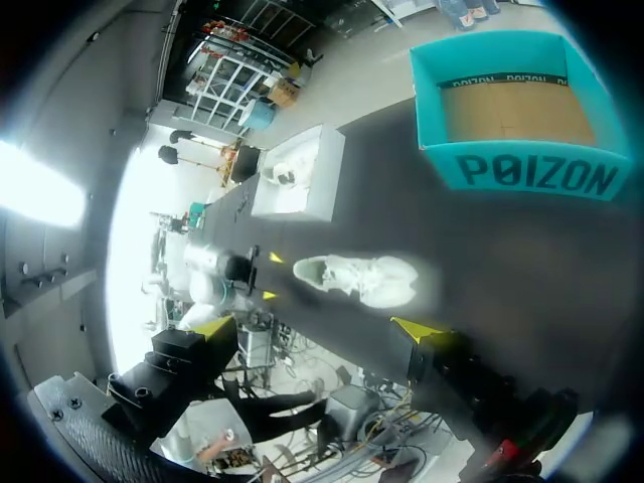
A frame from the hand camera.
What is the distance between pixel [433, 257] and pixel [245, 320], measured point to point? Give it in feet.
8.2
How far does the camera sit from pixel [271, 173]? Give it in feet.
2.7
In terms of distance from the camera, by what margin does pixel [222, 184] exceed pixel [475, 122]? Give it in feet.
13.4
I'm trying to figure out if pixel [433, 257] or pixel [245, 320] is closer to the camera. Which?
pixel [433, 257]
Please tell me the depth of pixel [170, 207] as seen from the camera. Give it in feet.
12.0
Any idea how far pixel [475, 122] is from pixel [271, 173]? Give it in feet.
2.4
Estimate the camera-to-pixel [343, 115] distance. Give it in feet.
6.0
